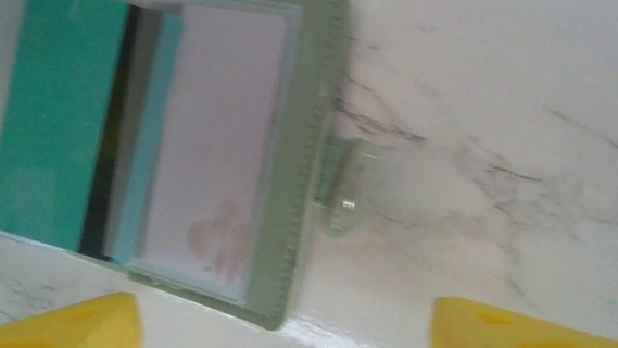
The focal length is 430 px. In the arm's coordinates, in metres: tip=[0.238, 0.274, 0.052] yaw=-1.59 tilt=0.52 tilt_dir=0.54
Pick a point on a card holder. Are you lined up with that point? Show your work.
Card holder: pixel (311, 161)
Where the gripper would land: (325, 269)
Error right in the image ≈ -0.003 m
Error up in the image ≈ 0.034 m
Image right, in the arm's axes = (cos(yaw), sin(yaw)) = (cos(-1.59), sin(-1.59)) = (-0.019, -1.000)
Image up, in the arm's axes = (-sin(yaw), cos(yaw)) = (1.000, -0.019)
Move = error right × image right + error up × image up = -0.003 × (-0.019, -1.000) + 0.034 × (1.000, -0.019) = (0.034, 0.002) m
New position = tip + move = (0.238, 0.274) + (0.034, 0.002) = (0.272, 0.276) m
Length of the move = √(0.034² + 0.002²) = 0.034 m
Lined up (within 0.02 m)? 0.034 ≥ 0.02, so no
